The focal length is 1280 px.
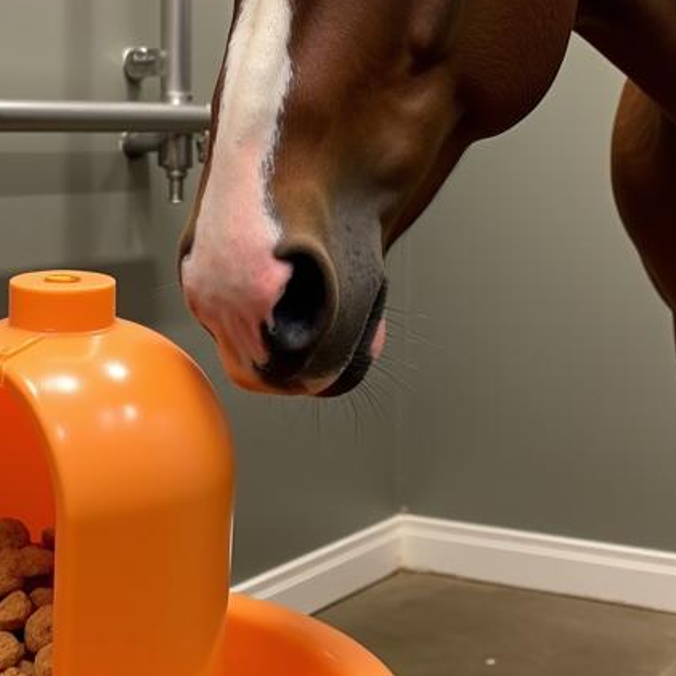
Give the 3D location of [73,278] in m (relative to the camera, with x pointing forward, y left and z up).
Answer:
(0.69, 0.14, 0.03)

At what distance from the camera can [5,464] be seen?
0.84 m

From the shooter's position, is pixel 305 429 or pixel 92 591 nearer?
pixel 92 591

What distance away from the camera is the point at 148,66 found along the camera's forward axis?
1.77m

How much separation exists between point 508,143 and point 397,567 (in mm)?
836

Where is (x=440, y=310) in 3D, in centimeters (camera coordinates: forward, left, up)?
(244, -20, 5)

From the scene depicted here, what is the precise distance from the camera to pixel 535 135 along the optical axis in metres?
2.28

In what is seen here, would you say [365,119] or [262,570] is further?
[262,570]

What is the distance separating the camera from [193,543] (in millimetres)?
628

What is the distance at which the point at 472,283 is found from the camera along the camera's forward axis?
7.84 ft

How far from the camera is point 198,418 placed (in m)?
0.64

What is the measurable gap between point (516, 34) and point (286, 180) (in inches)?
8.5

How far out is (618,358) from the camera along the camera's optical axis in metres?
2.25

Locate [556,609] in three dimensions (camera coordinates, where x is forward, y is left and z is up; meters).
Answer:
(2.27, -0.38, -0.47)

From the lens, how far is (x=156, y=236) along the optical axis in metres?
1.84

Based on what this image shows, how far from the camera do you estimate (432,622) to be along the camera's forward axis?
2203 millimetres

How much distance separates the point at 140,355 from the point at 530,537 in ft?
5.95

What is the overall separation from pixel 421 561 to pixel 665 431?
1.81 ft

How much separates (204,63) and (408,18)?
1.28 m

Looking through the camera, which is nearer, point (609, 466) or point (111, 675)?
point (111, 675)

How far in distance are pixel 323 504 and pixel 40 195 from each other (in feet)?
2.80
